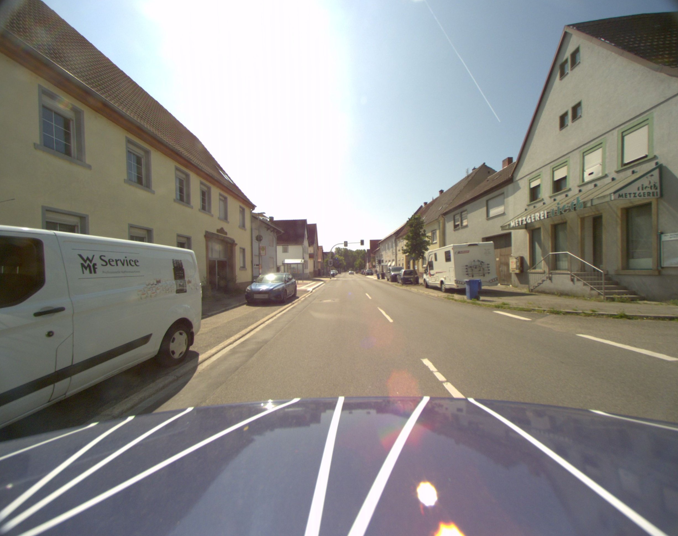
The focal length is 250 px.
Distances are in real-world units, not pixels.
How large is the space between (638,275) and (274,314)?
1341cm

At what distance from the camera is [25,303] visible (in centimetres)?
223

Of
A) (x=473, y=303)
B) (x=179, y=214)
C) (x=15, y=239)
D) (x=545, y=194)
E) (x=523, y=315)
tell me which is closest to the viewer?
(x=15, y=239)

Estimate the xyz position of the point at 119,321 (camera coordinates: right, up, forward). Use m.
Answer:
(-2.66, -0.64, 3.07)

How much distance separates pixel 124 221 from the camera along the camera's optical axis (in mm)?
8655

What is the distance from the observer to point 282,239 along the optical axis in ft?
142

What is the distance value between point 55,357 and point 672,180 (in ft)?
49.2

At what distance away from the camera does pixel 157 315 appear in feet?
12.2

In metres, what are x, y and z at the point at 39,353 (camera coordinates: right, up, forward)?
(-2.67, -0.76, 2.26)

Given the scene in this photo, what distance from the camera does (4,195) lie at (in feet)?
18.6

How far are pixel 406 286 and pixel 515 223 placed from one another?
11.0 metres

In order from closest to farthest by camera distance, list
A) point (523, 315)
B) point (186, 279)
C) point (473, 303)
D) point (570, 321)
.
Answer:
1. point (186, 279)
2. point (570, 321)
3. point (523, 315)
4. point (473, 303)

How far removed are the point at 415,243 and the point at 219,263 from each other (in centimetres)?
1539

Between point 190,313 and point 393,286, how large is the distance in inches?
789

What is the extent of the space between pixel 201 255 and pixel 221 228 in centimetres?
275

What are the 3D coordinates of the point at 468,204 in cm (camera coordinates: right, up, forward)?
(1110, 540, 2141)

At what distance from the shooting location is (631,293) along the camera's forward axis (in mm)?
9157

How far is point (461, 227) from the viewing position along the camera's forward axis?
75.5 ft

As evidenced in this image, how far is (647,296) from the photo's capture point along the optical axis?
28.5ft

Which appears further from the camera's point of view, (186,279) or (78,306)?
(186,279)

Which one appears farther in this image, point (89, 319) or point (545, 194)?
point (545, 194)

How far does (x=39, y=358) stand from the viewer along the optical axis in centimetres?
226

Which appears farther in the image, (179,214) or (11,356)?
(179,214)
